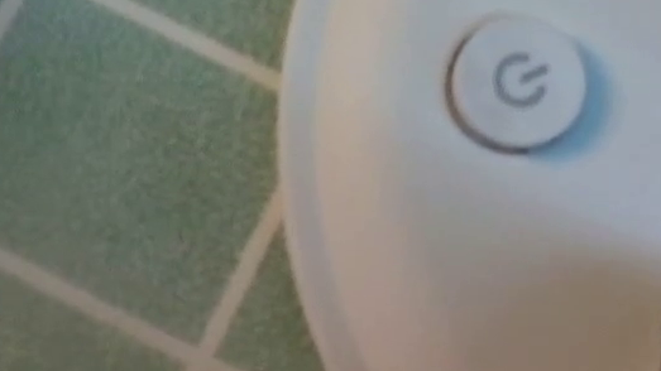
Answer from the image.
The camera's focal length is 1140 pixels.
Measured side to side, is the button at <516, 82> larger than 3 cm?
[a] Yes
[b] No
[b] No
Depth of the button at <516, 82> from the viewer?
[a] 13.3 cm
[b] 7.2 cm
[a] 13.3 cm
